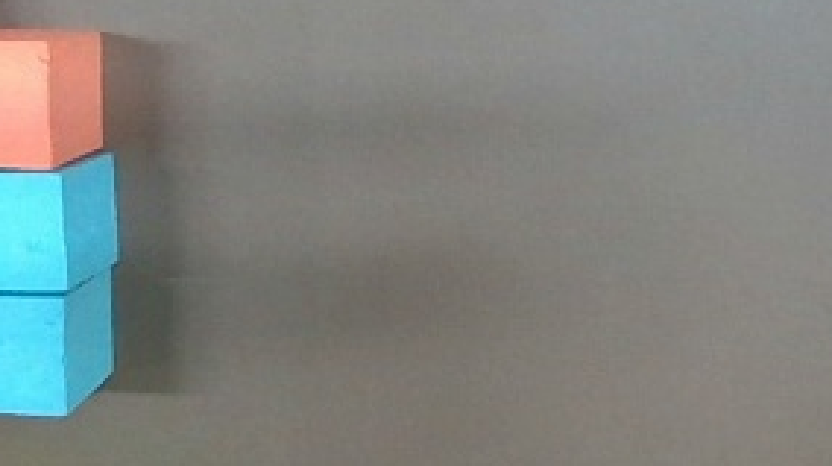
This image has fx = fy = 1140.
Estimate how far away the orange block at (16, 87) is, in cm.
54.5
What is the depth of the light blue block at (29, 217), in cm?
56.5
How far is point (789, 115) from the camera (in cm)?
59.4
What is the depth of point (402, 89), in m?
0.595
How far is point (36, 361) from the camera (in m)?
0.552
